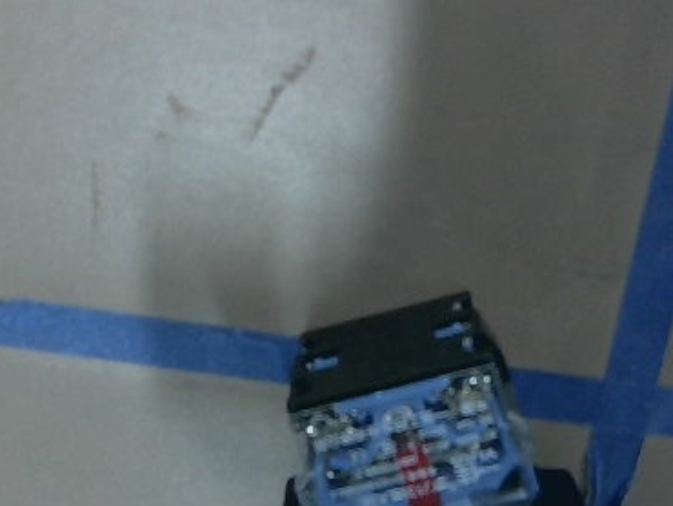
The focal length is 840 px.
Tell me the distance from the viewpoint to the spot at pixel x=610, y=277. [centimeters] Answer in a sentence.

The spot at pixel x=610, y=277 sits 17.2 cm from the camera.

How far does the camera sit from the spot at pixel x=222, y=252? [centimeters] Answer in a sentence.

Looking through the camera, the spot at pixel x=222, y=252 is about 17.6 cm away.

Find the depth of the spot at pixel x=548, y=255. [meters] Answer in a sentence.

From where the picture was taken, the spot at pixel x=548, y=255 is about 0.172 m away.

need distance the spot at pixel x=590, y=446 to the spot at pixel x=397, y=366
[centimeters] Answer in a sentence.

Between the spot at pixel x=590, y=446 and the spot at pixel x=397, y=366, the distance is 6.0 cm.

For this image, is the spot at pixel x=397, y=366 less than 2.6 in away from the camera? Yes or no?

No

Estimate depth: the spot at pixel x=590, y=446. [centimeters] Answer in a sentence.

From the lens, the spot at pixel x=590, y=446 is about 18.5 cm away.

